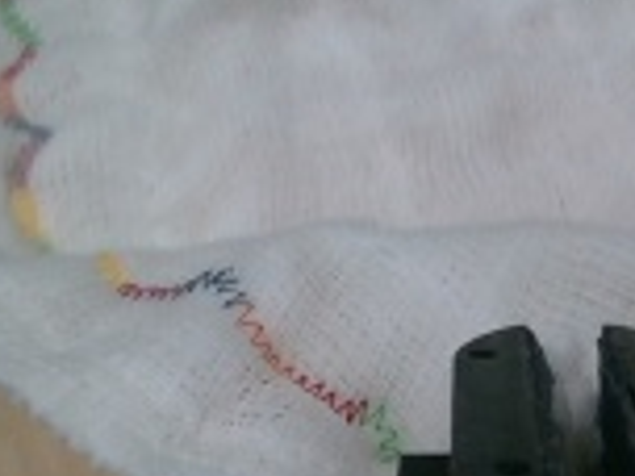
> please estimate depth for the spot at pixel [344, 386]
I need it in cm.
Approximately 11.5 cm
> cloth visible? Return a boolean.
True
